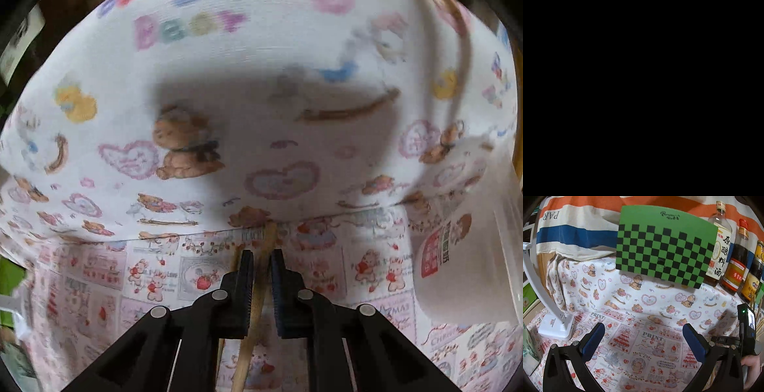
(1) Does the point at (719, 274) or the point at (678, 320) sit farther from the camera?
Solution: the point at (678, 320)
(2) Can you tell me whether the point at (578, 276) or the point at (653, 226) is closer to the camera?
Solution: the point at (653, 226)
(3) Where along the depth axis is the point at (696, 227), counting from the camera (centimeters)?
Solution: ~10 cm
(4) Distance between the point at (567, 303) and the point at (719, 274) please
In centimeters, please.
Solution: ~52 cm
